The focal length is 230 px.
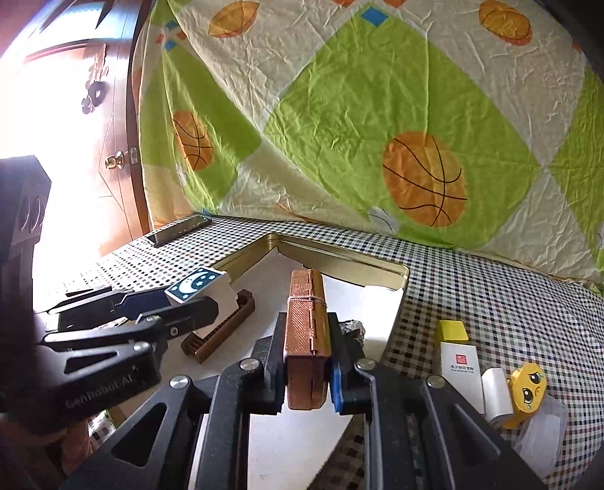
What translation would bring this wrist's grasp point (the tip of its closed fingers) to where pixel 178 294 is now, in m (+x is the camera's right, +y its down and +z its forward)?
(-0.082, -0.014, 0.004)

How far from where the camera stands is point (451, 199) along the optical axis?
1.047 ft

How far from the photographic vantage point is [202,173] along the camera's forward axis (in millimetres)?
483

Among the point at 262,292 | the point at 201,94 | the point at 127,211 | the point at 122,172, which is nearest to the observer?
the point at 262,292

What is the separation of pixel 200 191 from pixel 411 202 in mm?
469

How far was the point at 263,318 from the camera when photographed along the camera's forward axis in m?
0.24

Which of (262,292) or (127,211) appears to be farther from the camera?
(127,211)

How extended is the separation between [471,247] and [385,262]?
0.23 meters

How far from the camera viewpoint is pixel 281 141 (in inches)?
15.70

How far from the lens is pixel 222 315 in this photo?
0.494 ft

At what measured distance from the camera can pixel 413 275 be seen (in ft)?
1.04

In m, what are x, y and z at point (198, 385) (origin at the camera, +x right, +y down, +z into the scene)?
(-0.038, 0.045, 0.067)

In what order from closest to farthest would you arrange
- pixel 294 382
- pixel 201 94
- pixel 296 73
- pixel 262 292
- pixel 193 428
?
1. pixel 193 428
2. pixel 294 382
3. pixel 262 292
4. pixel 296 73
5. pixel 201 94

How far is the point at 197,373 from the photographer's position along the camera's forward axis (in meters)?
0.17

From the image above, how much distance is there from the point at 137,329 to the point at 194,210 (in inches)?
22.43

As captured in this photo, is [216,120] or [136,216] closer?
[216,120]

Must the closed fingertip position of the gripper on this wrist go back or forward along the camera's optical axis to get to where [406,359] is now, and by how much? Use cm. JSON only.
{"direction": "forward", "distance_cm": 6.1}

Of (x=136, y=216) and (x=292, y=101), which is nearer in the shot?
(x=292, y=101)

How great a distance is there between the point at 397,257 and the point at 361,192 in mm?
129

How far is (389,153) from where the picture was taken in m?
0.33

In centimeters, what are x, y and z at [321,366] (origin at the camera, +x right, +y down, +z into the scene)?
(0.6, 4.0, 8.0)

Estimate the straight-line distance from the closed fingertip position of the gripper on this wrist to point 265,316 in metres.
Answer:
0.12

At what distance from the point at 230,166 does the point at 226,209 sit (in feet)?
0.33

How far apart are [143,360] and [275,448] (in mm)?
113

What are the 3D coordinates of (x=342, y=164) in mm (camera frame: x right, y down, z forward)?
(65, -164, 373)

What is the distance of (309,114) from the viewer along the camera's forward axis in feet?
1.13

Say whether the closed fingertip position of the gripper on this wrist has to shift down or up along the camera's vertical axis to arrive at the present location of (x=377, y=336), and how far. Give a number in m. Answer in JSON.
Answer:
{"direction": "down", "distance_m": 0.038}
